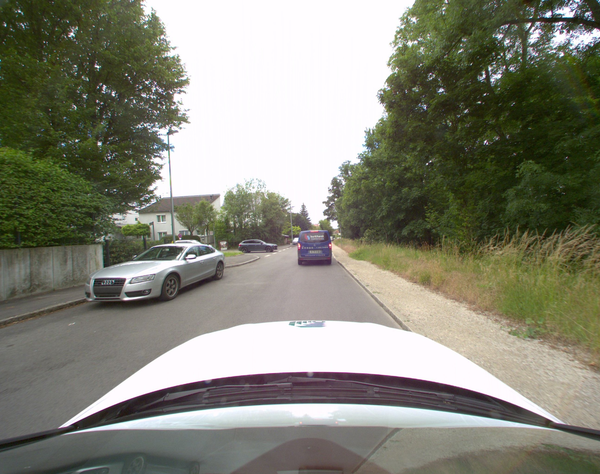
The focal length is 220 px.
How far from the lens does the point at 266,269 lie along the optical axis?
10.9 m

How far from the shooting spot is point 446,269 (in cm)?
632

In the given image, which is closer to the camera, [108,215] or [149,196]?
[108,215]

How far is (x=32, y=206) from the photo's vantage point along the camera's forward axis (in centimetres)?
591

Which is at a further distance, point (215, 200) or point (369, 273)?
point (215, 200)

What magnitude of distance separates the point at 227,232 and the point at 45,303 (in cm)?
2967

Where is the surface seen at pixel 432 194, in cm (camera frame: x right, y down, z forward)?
(953, -298, 1662)

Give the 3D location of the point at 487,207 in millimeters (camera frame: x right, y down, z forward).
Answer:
(10010, -1490, 12243)

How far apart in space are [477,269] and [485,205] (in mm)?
9676

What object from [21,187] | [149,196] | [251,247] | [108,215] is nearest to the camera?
[21,187]

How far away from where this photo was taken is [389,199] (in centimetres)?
1888

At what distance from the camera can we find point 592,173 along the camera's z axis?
6.55m

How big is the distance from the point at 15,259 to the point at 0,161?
2.48 m

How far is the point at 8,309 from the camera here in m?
4.79

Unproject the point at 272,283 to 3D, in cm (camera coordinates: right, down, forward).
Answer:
(-104, 156, 738)

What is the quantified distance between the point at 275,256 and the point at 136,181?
33.7 ft

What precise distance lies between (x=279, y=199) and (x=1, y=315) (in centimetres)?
3986

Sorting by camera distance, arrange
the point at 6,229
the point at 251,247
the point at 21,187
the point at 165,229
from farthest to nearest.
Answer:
the point at 165,229
the point at 251,247
the point at 21,187
the point at 6,229

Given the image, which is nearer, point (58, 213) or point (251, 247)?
point (58, 213)

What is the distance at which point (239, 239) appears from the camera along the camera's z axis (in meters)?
33.5

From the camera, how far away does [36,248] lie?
7.02 meters

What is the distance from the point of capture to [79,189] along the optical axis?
7371mm

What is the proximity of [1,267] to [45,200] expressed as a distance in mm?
1941
